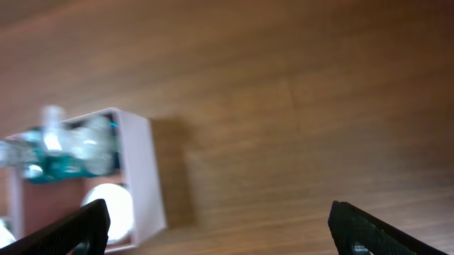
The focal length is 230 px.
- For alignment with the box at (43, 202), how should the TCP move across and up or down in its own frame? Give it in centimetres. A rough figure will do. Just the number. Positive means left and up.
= 30, -20
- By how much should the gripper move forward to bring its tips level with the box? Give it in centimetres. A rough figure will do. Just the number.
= 22
